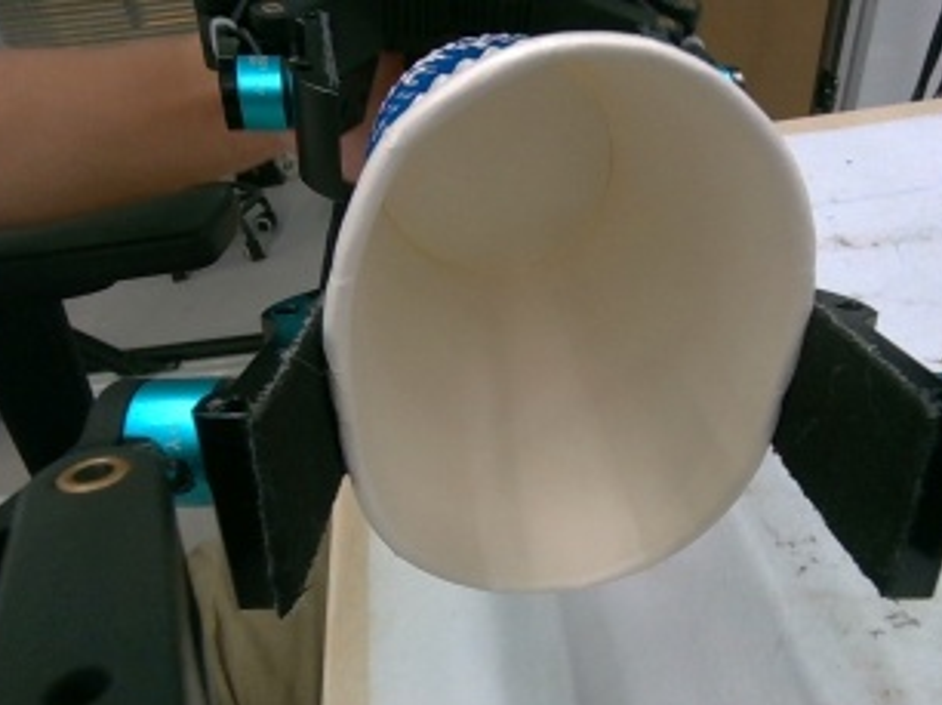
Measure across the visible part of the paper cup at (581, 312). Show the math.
True size ~ 6.9 cm
Edges: (327, 312), (808, 312)
Size in the image = 808 - 327 = 481 px
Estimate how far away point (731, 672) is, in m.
0.19
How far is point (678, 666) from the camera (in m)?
0.20
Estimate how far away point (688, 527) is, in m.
0.11
